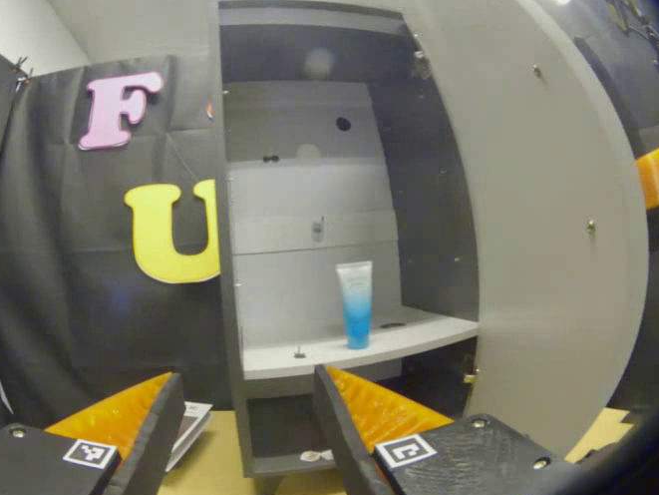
<question>For this image, determine the depth of the spot at 75,247. In mm, please.</question>
<answer>Along the camera's viewing axis, the spot at 75,247 is 696 millimetres out.</answer>
<question>distance camera the spot at 350,348
In mm, please.</question>
<answer>From where the picture was taken, the spot at 350,348 is about 435 millimetres away.</answer>
<question>Distance of the spot at 226,388 from the lens (mm)?</question>
<answer>The spot at 226,388 sits 814 millimetres from the camera.</answer>
<question>Seen from the camera, which is farther off, the spot at 257,165 or the spot at 153,36?</question>
<answer>Seen from the camera, of the spot at 257,165 and the spot at 153,36 the further one is the spot at 153,36.</answer>
